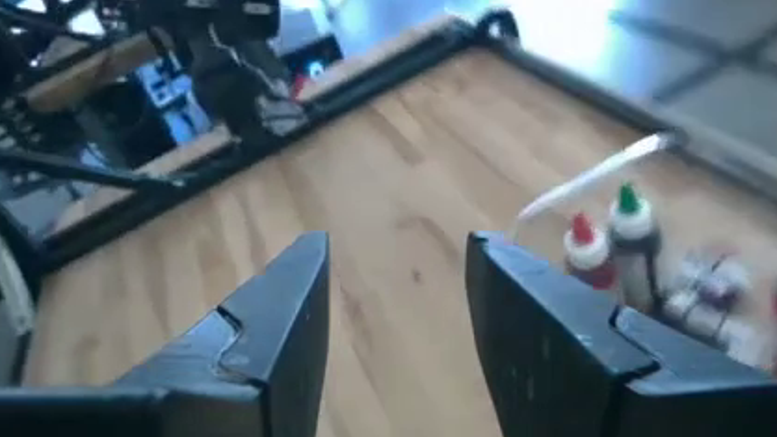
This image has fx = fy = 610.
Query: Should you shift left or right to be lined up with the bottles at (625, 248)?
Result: It's right for the bottles at (625, 248).
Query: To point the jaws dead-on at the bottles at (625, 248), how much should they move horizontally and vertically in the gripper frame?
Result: Move 0.179m to the right and 0.147m down.
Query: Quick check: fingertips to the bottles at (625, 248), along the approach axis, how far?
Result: Still 0.276m.
